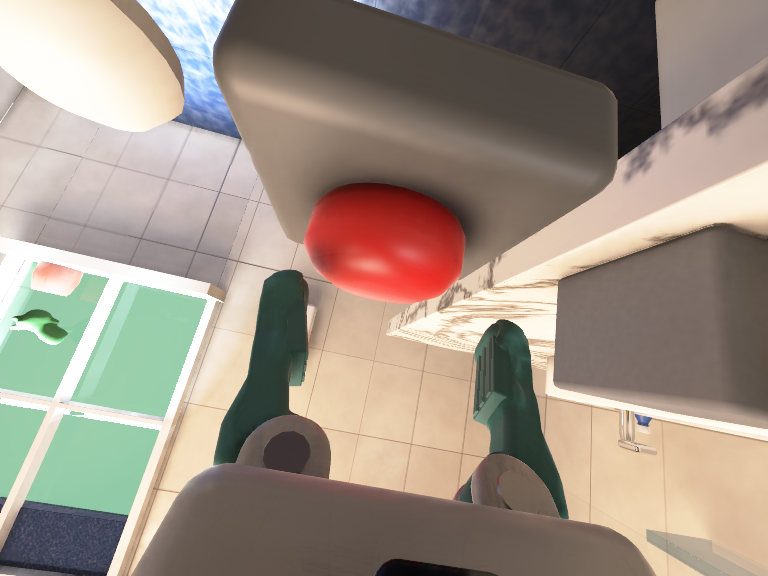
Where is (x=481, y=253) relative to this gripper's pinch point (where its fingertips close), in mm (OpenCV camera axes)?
(41, -28, 16)

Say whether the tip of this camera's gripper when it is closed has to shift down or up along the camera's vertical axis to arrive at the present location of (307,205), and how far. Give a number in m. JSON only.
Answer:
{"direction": "up", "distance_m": 0.048}

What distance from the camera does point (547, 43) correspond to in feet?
2.824

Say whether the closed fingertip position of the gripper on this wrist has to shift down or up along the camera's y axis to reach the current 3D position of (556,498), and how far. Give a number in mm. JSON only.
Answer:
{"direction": "down", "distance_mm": 36}

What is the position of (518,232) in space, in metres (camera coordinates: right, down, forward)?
(0.053, -0.022, 0.114)

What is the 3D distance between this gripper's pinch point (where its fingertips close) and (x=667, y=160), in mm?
160

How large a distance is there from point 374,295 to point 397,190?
0.052 meters

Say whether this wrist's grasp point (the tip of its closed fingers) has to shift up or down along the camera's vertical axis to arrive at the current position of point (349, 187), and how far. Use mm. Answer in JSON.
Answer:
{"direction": "up", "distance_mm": 47}

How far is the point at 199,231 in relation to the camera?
1.420 metres

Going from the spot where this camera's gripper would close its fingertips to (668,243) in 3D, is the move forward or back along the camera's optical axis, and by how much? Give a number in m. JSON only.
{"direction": "forward", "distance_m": 0.040}

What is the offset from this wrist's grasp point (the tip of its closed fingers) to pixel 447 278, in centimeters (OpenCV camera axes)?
(1.9, -1.5, -1.1)

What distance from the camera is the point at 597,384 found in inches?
7.29

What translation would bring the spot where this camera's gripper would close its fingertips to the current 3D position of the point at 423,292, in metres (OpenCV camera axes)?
(0.010, -0.010, -0.008)

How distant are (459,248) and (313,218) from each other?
0.057m

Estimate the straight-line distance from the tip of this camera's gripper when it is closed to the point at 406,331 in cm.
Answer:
68.0

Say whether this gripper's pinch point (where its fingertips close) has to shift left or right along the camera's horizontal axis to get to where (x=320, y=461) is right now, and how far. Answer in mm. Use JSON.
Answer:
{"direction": "left", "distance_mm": 18}

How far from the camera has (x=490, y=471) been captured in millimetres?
66

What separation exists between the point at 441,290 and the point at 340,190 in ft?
0.179

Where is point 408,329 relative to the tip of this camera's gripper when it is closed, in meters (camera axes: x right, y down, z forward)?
(0.058, 0.095, 0.622)

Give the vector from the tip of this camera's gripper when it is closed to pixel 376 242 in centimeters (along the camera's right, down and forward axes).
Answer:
(-0.8, -2.7, -2.7)
